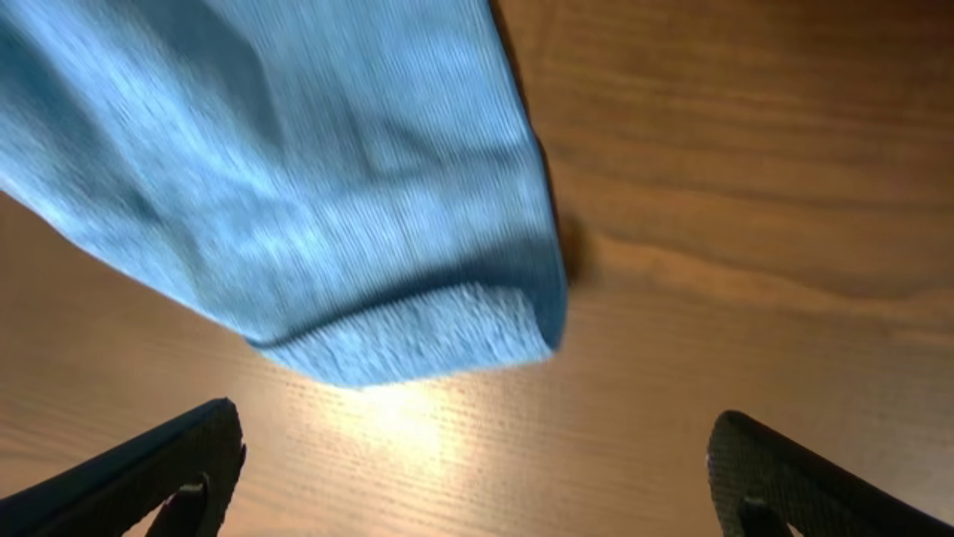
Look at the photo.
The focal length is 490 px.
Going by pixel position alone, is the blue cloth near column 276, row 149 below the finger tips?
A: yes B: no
B
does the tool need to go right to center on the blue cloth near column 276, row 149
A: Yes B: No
B
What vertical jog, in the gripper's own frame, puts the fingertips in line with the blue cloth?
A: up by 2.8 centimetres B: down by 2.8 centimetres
A
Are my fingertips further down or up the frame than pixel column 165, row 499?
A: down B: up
B
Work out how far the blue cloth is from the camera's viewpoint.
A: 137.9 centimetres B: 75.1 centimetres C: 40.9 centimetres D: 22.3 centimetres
D
